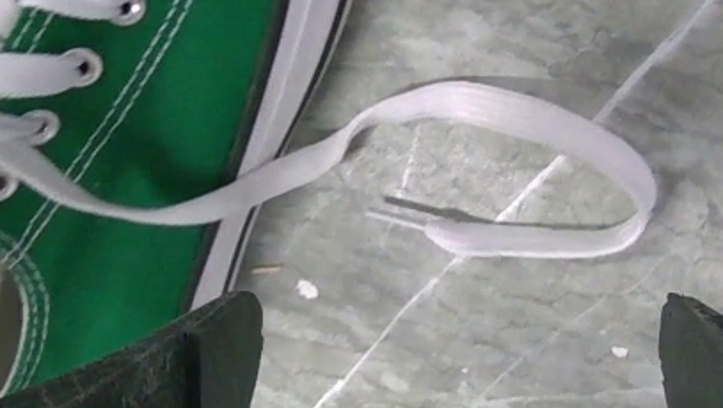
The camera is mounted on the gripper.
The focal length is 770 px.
Looking through the camera, the surface at (38, 160) is about 19 cm away.
Checking the surface at (338, 236) against the surface at (141, 109), the one with less depth is the surface at (141, 109).
The surface at (441, 89) appears at a camera distance of 20 cm.
From the lens, the surface at (63, 398) is about 10 cm away.
The z-distance from the camera to the surface at (459, 50) is 20 cm.
The distance from the camera to the surface at (64, 20) is 18 cm.
Measured in 3D, the distance from the surface at (441, 89) to the surface at (459, 50) is 1 cm.
